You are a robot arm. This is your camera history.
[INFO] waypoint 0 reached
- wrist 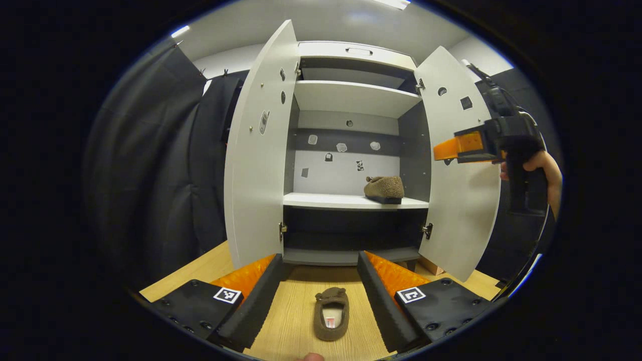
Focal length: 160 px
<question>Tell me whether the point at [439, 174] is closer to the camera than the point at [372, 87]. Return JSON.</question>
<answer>{"value": true}</answer>
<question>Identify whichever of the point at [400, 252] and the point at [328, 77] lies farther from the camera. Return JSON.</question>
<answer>{"value": "point at [328, 77]"}</answer>
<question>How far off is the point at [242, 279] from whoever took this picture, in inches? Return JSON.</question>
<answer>{"value_in": 3.5}</answer>
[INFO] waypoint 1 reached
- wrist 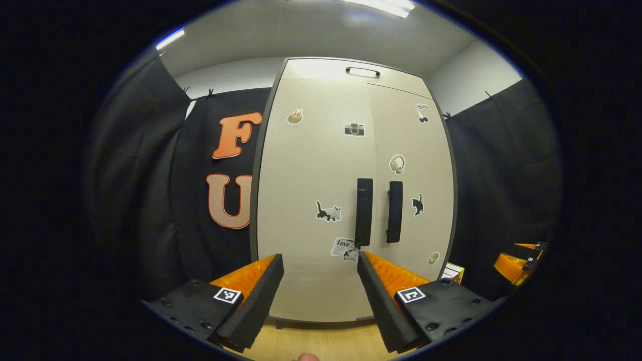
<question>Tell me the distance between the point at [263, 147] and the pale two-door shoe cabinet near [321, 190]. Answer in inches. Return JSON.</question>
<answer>{"value_in": 6.9}</answer>
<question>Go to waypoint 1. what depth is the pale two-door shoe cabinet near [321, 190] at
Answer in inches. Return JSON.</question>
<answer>{"value_in": 13.2}</answer>
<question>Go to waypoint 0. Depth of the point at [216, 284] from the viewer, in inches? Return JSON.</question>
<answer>{"value_in": 2.9}</answer>
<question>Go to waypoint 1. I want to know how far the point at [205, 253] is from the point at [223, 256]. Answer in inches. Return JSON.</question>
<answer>{"value_in": 5.8}</answer>
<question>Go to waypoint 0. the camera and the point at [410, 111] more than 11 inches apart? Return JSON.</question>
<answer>{"value": true}</answer>
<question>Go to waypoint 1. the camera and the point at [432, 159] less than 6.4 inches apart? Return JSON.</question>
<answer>{"value": false}</answer>
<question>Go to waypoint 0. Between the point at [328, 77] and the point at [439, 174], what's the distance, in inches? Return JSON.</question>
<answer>{"value_in": 25.1}</answer>
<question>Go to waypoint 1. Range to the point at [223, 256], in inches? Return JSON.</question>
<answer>{"value_in": 29.3}</answer>
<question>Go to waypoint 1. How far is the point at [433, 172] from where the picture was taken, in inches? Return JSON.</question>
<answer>{"value_in": 13.5}</answer>
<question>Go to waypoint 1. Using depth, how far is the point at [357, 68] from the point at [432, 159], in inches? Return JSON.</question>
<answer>{"value_in": 15.9}</answer>
